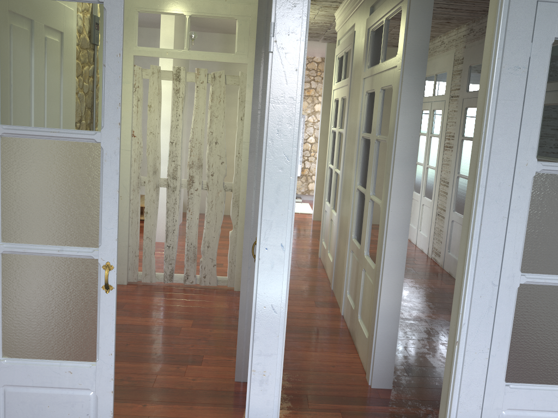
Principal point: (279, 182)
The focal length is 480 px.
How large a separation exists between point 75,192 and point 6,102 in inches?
15.5

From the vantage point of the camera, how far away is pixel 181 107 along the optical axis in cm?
452

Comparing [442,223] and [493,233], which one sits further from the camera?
[442,223]

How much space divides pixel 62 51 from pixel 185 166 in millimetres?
6492

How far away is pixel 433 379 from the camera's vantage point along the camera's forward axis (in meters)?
3.32

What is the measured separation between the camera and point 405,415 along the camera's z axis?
2886 millimetres

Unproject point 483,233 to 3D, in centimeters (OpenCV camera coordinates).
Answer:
(76, 19, 180)

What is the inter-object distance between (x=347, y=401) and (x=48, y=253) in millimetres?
2077

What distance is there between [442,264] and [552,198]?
4.43 m

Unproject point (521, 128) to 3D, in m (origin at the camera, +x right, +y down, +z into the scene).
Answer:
(0.88, -0.20, 1.76)

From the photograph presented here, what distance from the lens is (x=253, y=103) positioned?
2.89 m

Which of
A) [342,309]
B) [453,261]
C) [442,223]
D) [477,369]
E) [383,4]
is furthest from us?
[442,223]

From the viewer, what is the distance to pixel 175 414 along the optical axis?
2.74m

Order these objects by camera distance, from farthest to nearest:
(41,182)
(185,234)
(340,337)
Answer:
1. (185,234)
2. (340,337)
3. (41,182)

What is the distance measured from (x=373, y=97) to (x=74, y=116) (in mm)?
2866

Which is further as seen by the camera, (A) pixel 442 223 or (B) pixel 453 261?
(A) pixel 442 223

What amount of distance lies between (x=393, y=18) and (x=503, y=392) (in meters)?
4.82

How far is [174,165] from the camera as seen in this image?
181 inches

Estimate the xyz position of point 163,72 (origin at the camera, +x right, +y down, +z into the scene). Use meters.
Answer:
(-1.07, -1.02, 4.49)

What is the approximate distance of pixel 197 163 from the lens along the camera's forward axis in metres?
4.60

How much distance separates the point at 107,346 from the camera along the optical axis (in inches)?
71.8

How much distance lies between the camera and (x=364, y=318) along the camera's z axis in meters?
3.54

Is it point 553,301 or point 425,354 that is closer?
point 553,301
